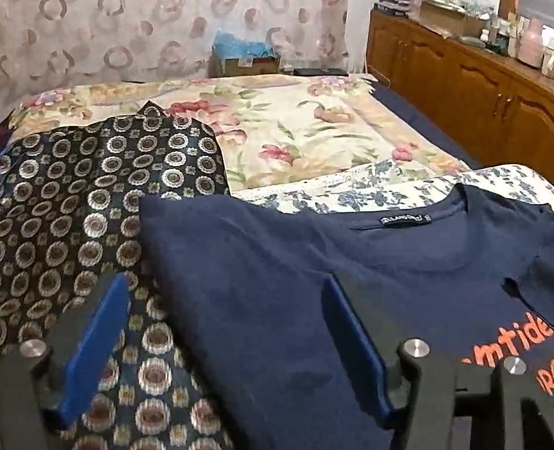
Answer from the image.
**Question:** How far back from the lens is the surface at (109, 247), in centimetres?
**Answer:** 19.9 centimetres

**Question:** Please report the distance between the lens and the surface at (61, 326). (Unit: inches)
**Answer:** 3.0 inches

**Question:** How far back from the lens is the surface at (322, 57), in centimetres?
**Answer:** 210.2 centimetres

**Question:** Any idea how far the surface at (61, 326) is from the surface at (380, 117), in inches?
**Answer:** 50.9 inches

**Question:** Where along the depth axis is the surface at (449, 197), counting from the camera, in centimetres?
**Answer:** 37.4 centimetres

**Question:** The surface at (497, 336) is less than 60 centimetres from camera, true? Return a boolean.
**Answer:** true

